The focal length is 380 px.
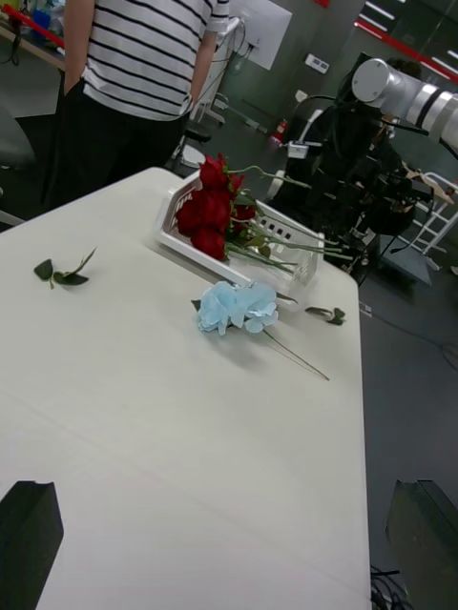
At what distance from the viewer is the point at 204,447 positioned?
1.653ft

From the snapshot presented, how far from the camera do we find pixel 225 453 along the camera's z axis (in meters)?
0.511

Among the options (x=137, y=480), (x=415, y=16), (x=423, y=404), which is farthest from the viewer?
(x=415, y=16)

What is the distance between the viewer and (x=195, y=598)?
372 millimetres

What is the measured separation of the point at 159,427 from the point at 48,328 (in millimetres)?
216

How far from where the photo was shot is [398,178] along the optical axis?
106.1cm

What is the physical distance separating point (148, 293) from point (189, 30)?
91.6 cm

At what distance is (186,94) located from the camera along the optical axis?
126.5cm

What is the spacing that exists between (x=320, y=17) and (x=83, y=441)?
18.158 feet

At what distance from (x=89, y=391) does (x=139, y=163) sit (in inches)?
43.01

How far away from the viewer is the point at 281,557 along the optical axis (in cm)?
43.8

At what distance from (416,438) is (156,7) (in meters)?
2.152

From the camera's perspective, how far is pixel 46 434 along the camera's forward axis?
0.429 meters

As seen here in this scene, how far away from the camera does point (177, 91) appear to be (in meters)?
1.219

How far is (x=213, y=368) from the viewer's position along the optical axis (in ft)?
2.033

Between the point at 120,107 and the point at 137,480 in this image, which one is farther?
the point at 120,107

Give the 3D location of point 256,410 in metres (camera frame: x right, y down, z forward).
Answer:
(0.047, 0.167, 0.592)

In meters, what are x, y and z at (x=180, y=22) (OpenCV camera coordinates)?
(-0.135, -0.834, 1.088)

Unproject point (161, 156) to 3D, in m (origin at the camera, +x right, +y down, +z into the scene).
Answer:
(-0.244, -0.559, 1.401)

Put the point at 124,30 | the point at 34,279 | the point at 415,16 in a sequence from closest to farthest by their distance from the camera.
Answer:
the point at 34,279
the point at 124,30
the point at 415,16

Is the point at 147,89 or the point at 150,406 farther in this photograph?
the point at 147,89

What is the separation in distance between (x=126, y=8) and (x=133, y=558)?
1.268 m

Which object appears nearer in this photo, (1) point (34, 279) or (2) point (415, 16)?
(1) point (34, 279)
